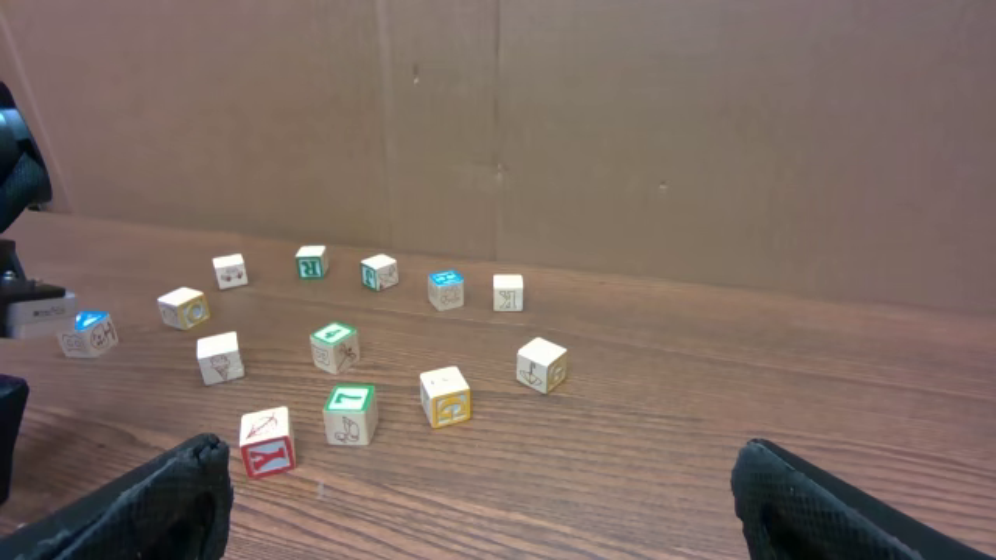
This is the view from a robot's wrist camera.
- If the two objects switched spots, which would shift right in the camera's view, the red-edged block at pixel (268, 458) or the white cube at pixel (540, 367)?
- The red-edged block
- Where would you grab the red-edged block at pixel (268, 458), its left or right side, to pull it in toward the middle of the image?
- Right
- Viewing this image upside down (turned, not mirrored), which side of the pale cube at pixel (350, 405) is the white cube at pixel (540, 367) on, left or right?
- Left
- Ranked by vertical place in the image, with rank 1 nearest the top edge, which of the white cube at pixel (540, 367) or the red-edged block at pixel (268, 458) has the higher-numbered rank?
- The red-edged block
- Would a rule saying the gripper must be to the right of the pale cube at pixel (350, 405), in the camera's view, be satisfied?
- Yes
